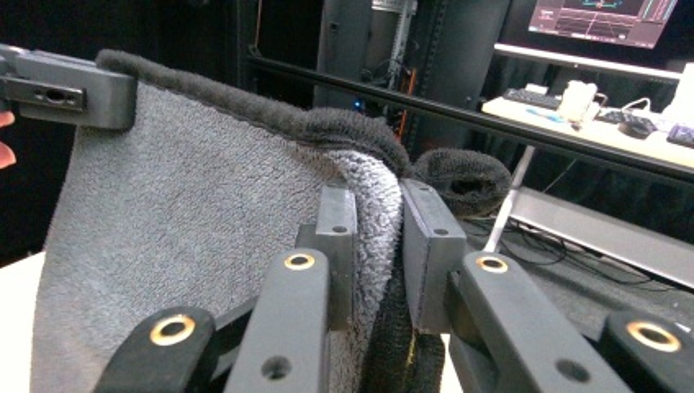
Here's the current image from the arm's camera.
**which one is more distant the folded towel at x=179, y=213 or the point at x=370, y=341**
the folded towel at x=179, y=213

